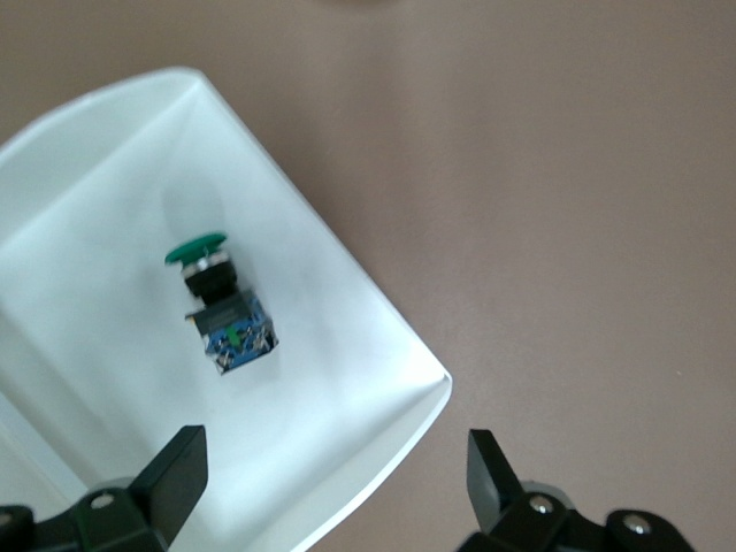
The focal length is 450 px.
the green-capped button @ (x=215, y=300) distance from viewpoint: 10.2 in.
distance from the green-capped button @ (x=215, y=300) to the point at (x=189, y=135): 4.4 in.
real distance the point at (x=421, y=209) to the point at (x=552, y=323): 5.5 in.
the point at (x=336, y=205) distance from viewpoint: 14.1 in.
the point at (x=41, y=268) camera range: 11.4 in.
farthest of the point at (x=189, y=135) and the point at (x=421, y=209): The point at (x=421, y=209).
